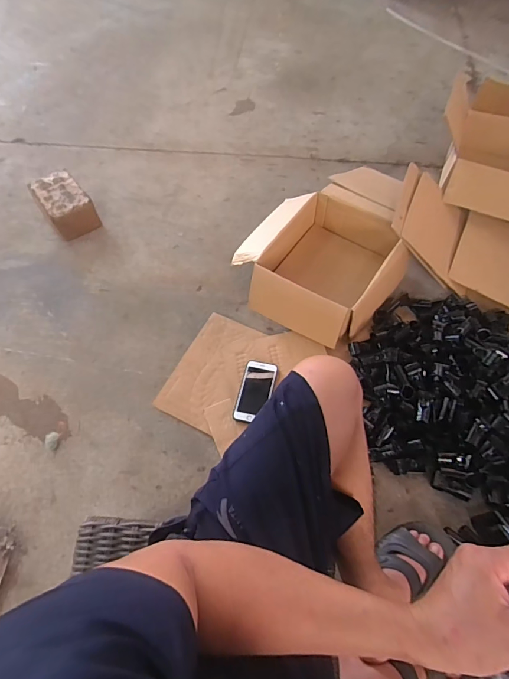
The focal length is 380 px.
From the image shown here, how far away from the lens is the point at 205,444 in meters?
0.87

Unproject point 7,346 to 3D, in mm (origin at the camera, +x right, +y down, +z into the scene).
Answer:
(-658, 18, 1021)

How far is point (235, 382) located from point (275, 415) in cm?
41.9

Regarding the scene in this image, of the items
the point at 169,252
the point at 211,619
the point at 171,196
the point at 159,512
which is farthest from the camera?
the point at 171,196

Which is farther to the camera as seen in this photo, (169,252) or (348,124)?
(348,124)

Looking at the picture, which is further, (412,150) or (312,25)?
(312,25)

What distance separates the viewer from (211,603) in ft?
1.08

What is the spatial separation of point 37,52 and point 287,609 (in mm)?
2566

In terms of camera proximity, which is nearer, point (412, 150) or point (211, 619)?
point (211, 619)

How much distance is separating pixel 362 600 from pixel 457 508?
583 millimetres

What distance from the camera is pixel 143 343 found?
101.8 cm

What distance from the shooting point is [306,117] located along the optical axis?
1594 mm

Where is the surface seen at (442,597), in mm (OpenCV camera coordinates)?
(166, 228, 338)

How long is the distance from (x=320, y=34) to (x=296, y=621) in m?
2.48

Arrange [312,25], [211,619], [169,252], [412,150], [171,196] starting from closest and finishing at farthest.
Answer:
[211,619]
[169,252]
[171,196]
[412,150]
[312,25]

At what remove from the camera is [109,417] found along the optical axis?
0.91 metres

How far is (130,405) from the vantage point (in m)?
0.92

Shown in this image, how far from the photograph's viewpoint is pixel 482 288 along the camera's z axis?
3.797 ft

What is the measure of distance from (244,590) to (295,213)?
950 mm

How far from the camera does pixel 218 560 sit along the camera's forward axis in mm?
354

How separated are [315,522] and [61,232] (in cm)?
109.8

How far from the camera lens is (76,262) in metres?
1.16

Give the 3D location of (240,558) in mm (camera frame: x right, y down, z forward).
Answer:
(-13, 207, 361)
